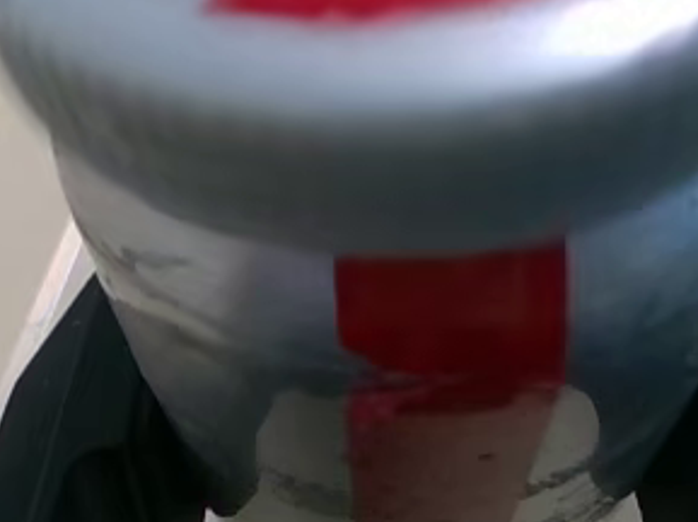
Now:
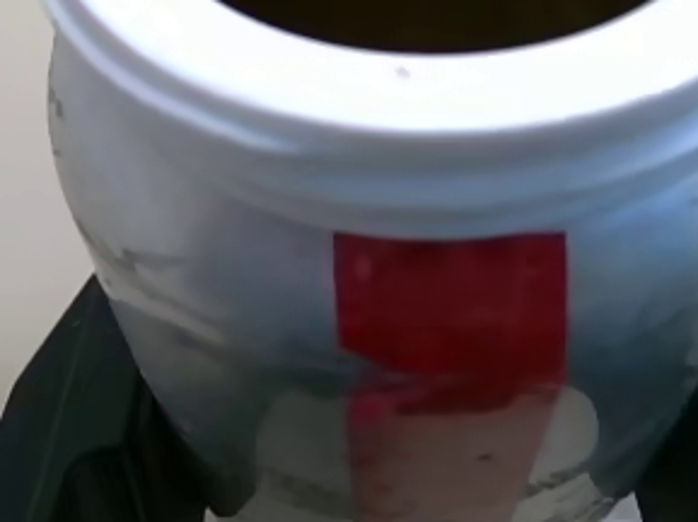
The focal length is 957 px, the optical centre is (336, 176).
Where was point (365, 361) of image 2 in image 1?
on the gripper
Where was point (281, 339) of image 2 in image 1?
on the gripper
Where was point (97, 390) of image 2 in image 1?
on the gripper
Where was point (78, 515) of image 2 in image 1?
on the gripper
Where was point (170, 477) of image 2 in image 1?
on the gripper
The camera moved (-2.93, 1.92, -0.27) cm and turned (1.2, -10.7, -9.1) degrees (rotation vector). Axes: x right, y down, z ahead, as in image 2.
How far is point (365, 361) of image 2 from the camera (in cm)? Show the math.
Same point in image 1: it moves with the camera, so can't triangulate
Depth by eye ≈ 6.2 cm
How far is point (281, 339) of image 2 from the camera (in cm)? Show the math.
Same point in image 1: it moves with the camera, so can't triangulate
Depth by eye ≈ 6.3 cm
